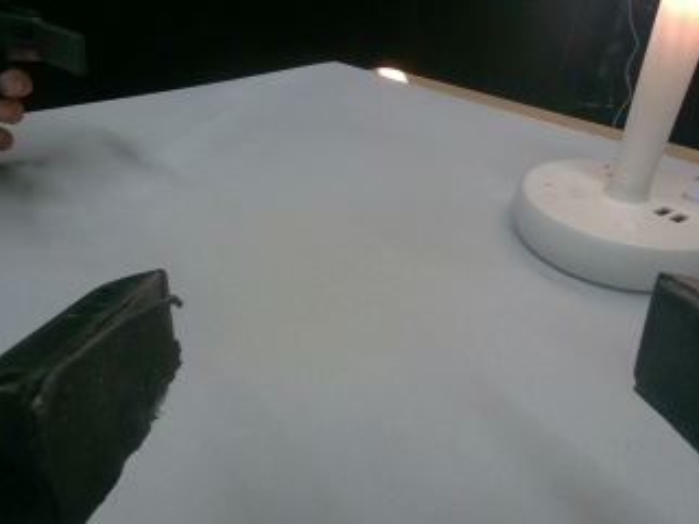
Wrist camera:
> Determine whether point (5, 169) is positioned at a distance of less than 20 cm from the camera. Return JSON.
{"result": false}
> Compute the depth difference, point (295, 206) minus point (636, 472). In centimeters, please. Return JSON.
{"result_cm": 16.5}
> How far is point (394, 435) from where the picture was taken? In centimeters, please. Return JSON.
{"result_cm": 17.5}
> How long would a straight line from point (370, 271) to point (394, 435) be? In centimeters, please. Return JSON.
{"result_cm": 10.4}
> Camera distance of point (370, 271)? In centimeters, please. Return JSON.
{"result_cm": 26.0}
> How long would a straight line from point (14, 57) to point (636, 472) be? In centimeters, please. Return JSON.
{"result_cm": 42.8}
